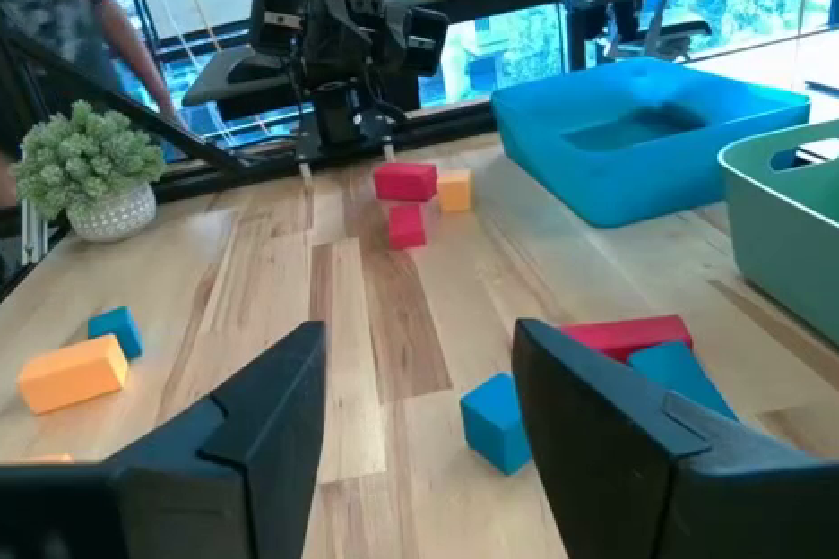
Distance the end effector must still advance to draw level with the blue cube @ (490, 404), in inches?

5.5

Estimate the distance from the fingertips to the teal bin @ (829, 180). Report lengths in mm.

398

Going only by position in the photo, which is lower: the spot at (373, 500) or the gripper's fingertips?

the spot at (373, 500)

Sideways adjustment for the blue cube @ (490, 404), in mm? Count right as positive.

47

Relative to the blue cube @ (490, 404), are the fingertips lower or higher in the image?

higher

